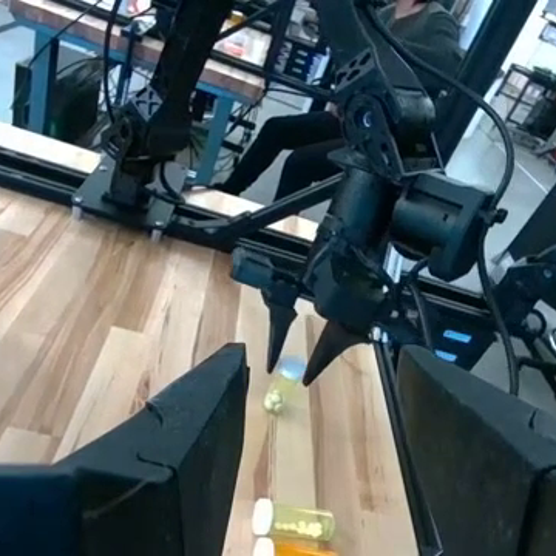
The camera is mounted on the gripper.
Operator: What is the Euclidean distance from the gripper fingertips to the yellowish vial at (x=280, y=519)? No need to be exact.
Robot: The yellowish vial at (x=280, y=519) is 14 in away.
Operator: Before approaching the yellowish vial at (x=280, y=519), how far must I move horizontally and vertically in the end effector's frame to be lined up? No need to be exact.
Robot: It's 1 in left and 11 in down in the gripper's frame.
